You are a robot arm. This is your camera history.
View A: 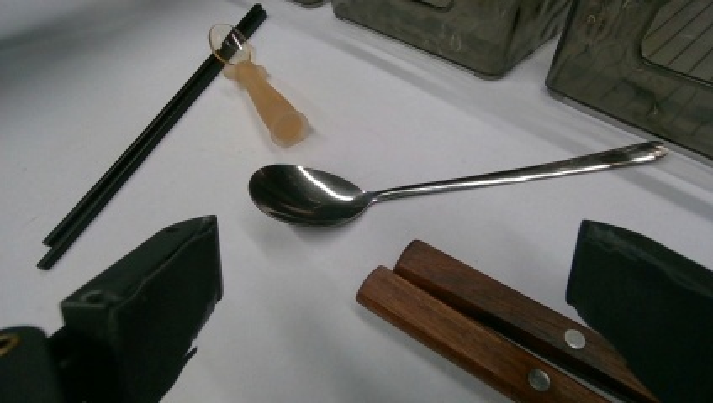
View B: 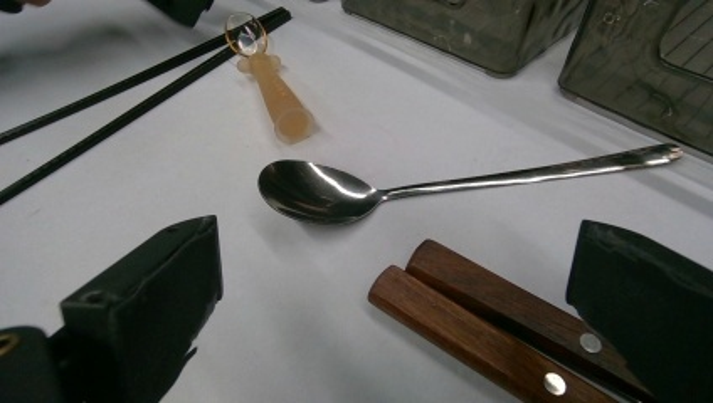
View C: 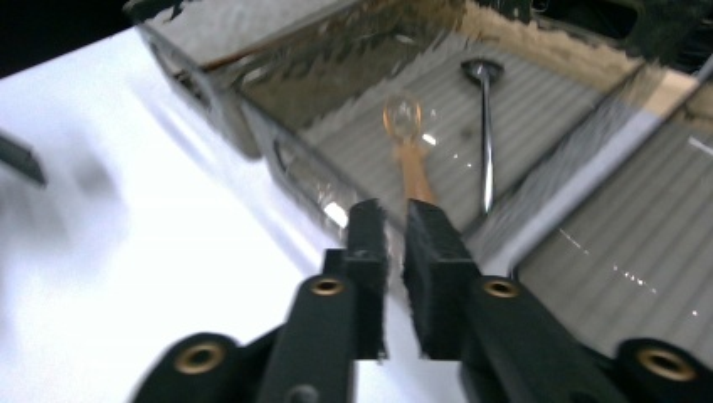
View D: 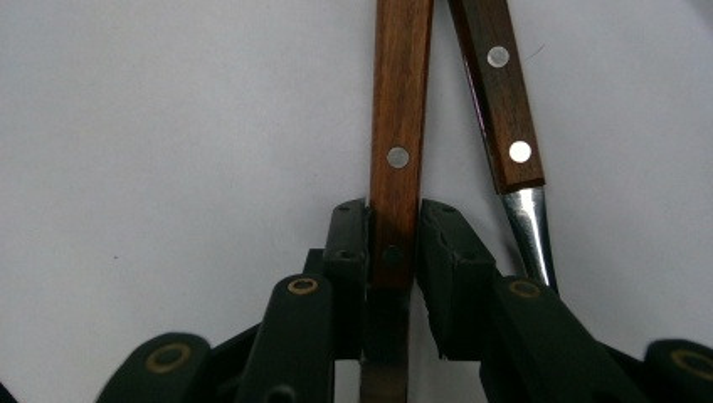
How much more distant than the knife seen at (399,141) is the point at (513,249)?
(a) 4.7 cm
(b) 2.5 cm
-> (b)
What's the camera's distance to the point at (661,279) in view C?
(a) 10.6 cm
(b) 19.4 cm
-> (b)
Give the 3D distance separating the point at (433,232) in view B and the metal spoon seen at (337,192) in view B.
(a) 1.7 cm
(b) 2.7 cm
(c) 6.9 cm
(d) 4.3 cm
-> (d)
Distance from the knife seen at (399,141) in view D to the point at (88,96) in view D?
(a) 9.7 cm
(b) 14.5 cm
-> (a)
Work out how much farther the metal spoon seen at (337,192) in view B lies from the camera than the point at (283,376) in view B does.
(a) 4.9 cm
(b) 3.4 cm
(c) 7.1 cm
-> (b)
